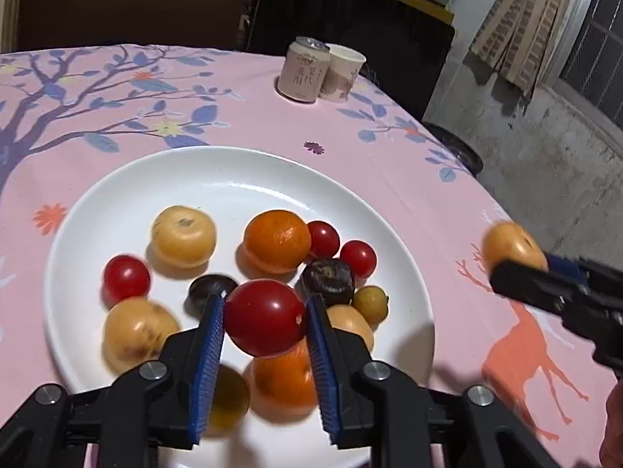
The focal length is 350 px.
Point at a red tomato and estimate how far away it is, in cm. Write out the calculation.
Position in the image: (263, 313)
Edges: (264, 279), (264, 357)
Span in pixels = 357 - 279 = 78 px
True span ≈ 2.8 cm
Depth = focal length × true span / span in pixels = 350 × 2.8 / 78 = 12.6 cm
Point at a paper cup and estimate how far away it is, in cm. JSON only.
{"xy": [348, 62], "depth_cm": 49.1}
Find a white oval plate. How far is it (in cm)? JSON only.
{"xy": [232, 185], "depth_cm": 29.9}
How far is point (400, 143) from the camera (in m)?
0.492
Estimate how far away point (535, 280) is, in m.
0.121
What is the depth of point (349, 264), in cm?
24.8
